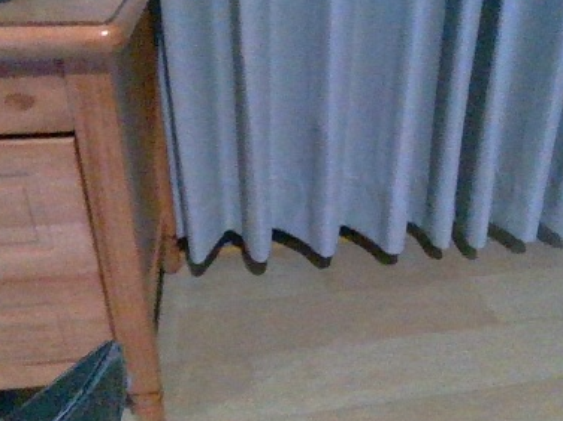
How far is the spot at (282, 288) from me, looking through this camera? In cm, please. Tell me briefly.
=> Close to 103.9 cm.
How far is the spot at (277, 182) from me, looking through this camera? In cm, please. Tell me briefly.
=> Close to 100.8 cm.
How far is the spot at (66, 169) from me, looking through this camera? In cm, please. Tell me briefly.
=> Close to 55.9 cm.
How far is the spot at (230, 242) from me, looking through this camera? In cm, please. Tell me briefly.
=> Close to 116.1 cm.
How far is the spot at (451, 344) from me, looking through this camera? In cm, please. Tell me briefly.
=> Close to 91.1 cm.
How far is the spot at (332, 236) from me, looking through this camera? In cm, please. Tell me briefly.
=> Close to 102.4 cm.
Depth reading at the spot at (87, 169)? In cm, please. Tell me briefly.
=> 56.1 cm, roughly.
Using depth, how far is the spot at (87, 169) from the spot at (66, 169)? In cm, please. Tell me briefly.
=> Estimated: 1.9 cm.
